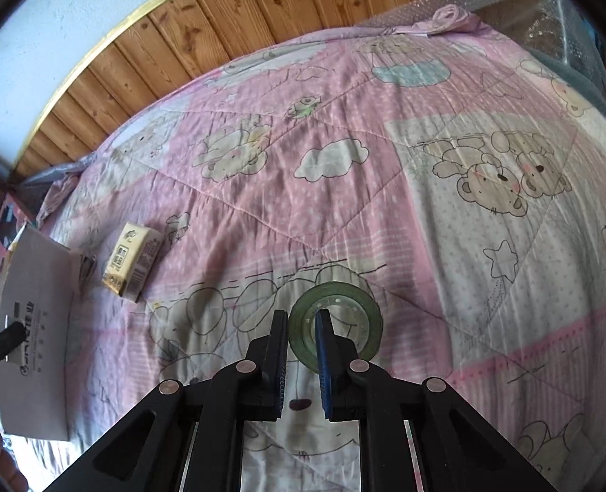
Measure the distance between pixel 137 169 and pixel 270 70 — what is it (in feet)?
0.892

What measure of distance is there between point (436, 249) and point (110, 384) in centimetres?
32.4

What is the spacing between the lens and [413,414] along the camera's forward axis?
0.060 meters

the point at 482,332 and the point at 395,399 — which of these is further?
the point at 482,332

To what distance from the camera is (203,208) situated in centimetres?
22.9

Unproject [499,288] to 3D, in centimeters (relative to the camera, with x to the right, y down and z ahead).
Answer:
(12.7, 2.6, 12.5)

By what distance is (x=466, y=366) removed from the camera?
11.3 centimetres

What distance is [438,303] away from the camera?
135 mm

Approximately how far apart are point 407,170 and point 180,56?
474 millimetres

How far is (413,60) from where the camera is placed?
0.260 meters

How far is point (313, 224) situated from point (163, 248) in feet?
0.504

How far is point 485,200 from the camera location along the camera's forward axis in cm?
15.2

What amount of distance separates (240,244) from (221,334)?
0.237 ft

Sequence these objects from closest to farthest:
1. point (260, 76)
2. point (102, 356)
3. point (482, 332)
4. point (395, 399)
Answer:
point (395, 399)
point (482, 332)
point (102, 356)
point (260, 76)

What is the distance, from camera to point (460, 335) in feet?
0.402

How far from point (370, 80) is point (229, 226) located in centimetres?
24.3

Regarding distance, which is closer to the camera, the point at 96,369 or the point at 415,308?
the point at 415,308

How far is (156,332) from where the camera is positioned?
0.605ft

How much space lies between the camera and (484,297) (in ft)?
0.414

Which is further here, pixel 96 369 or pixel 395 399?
pixel 96 369

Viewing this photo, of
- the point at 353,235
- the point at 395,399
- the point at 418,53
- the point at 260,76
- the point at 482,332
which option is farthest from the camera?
the point at 260,76

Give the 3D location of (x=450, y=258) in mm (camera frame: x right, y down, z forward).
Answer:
(97, 7, 144)

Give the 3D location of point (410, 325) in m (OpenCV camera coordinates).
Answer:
(0.064, 0.047, 0.135)
